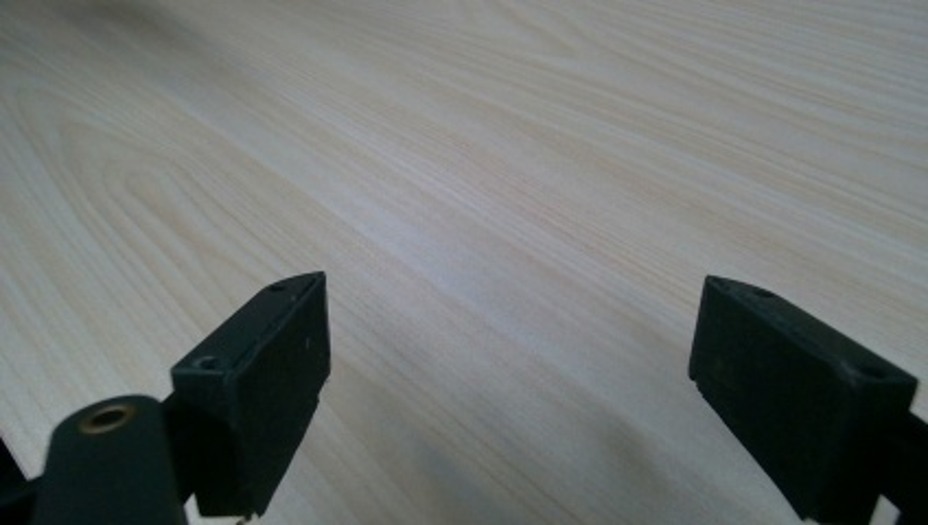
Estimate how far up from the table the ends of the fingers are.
The drop is 29 mm.
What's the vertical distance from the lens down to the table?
It's 125 mm up.
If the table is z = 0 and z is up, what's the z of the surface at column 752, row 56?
It's 0 mm up.
